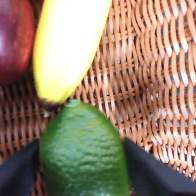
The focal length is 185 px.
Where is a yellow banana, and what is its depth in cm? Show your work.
Position in the image: (67, 45)
Edges: (34, 41), (95, 56)
Size in pixels = sqrt((95 - 34)^2 + (56 - 41)^2) = 63 px
Real size ≈ 3.7 cm
Distance = focal length * real size / size in pixels = 185 * 3.7 / 63 = 10.9 cm
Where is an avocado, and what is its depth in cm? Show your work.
Position in the image: (83, 151)
Edges: (39, 147), (123, 147)
Size in pixels = 123 - 39 = 84 px
Real size ≈ 4.4 cm
Distance = focal length * real size / size in pixels = 185 * 4.4 / 84 = 9.7 cm
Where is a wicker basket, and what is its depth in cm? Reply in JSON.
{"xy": [152, 81], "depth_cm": 14.0}
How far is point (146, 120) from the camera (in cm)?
15.3
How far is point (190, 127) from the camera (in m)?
0.121
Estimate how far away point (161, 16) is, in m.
0.126
